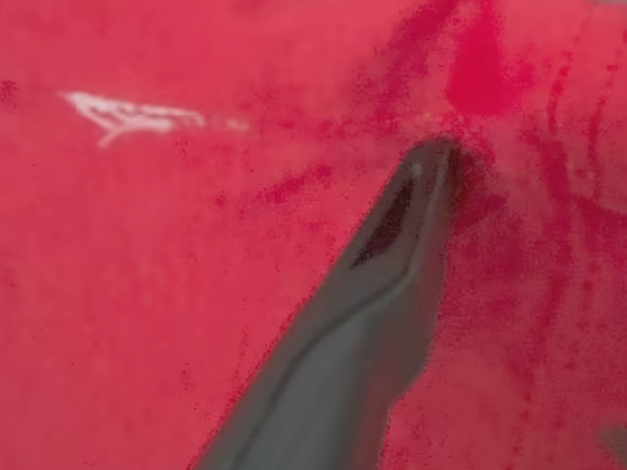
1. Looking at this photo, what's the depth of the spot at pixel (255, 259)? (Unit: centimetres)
11.5
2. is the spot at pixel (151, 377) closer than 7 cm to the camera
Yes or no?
No.
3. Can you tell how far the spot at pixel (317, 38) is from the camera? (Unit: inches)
4.0
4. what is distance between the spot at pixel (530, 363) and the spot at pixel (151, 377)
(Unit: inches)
2.2
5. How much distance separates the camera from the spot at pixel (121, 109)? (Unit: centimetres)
11.9
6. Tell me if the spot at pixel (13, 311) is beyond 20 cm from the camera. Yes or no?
No.
